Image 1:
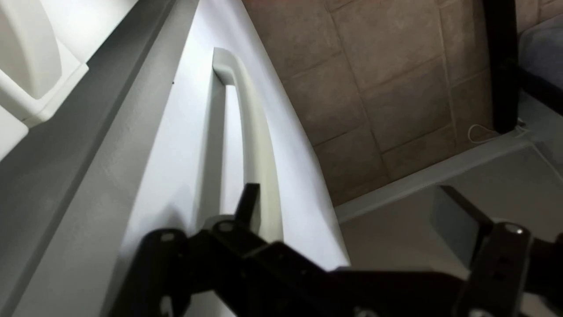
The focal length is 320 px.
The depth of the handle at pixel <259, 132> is 219 mm.
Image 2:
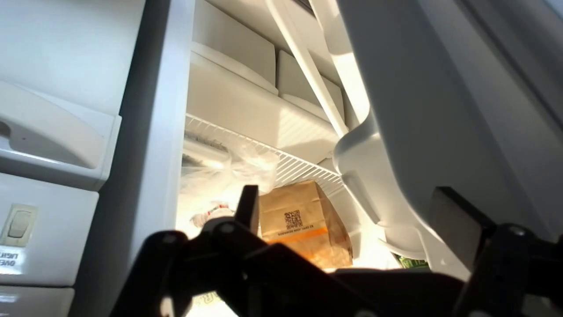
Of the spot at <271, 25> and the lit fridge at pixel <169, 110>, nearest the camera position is the lit fridge at pixel <169, 110>.
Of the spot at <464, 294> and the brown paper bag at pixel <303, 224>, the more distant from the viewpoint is the brown paper bag at pixel <303, 224>.
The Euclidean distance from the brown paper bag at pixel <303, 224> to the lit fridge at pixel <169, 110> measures 598 mm.
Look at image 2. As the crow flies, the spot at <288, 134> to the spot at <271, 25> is 312 mm.
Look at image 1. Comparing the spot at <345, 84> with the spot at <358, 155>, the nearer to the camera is the spot at <345, 84>.
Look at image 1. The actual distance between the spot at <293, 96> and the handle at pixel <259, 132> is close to 867 mm.
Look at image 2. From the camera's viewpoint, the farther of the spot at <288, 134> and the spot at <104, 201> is the spot at <288, 134>.
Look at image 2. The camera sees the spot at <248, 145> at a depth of 782 mm.
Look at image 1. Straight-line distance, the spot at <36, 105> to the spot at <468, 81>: 1232 mm.
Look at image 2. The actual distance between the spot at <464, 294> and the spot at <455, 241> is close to 71 mm.
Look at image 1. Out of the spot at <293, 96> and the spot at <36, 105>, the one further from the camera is the spot at <293, 96>.
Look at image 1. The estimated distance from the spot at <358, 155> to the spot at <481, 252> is 1192 mm.
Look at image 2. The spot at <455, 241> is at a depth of 139 mm.
